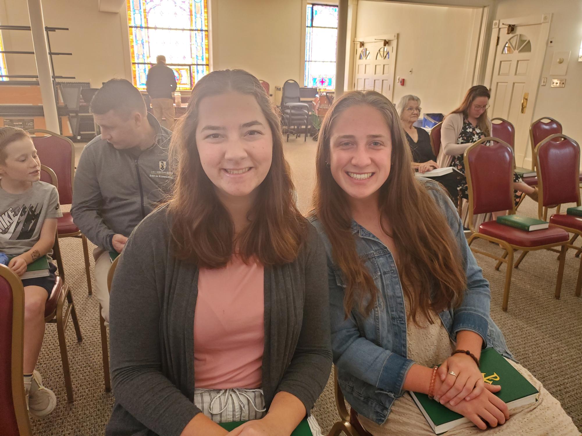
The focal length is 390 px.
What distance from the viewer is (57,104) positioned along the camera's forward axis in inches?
311

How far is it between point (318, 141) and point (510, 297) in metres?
2.16

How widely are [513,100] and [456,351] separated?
22.0 ft

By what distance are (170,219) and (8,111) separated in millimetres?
7498

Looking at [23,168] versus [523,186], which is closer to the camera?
[23,168]

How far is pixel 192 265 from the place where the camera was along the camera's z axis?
90 centimetres

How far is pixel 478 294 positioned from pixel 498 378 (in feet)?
0.87

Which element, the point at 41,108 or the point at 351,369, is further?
the point at 41,108

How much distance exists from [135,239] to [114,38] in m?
9.93

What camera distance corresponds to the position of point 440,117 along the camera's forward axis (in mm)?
6430

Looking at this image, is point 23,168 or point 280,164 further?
point 23,168

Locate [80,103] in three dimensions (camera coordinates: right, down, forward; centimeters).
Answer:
(-429, -233, 802)

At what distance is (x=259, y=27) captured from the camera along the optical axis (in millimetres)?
10016

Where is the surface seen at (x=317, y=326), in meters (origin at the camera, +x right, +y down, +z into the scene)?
(0.07, 0.28, 1.00)

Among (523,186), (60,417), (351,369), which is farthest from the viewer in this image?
(523,186)

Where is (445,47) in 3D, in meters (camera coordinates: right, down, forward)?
(2.97, -3.29, 7.60)

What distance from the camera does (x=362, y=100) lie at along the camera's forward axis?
1123 millimetres

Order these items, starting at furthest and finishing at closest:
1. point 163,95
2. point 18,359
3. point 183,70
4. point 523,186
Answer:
point 183,70 → point 163,95 → point 523,186 → point 18,359

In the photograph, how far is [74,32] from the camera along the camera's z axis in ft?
28.7

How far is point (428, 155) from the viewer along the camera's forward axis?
11.9 feet

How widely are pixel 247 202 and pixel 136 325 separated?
15.1 inches

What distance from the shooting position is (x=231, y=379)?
3.11ft

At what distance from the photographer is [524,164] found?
6344 mm
